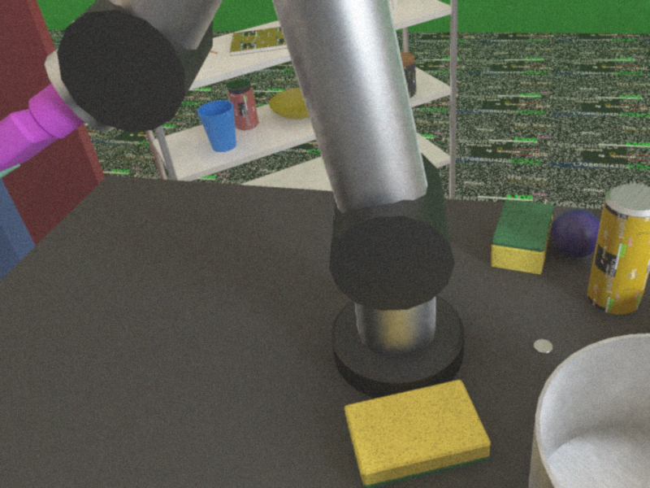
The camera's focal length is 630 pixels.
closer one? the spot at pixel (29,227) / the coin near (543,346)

the coin near (543,346)

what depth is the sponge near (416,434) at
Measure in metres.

0.542 m

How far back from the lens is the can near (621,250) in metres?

0.604 m

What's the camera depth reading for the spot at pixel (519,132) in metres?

2.450 m

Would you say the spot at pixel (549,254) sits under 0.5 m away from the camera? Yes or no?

no

